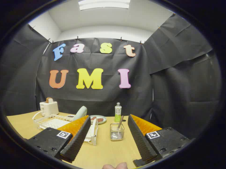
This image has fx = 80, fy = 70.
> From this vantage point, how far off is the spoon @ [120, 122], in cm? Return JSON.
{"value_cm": 38.5}
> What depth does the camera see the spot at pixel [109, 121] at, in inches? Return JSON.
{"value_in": 24.1}
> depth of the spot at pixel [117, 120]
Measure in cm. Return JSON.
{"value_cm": 62.1}
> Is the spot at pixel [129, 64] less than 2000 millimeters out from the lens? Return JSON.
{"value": true}
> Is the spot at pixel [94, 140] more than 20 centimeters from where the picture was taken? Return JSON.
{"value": true}
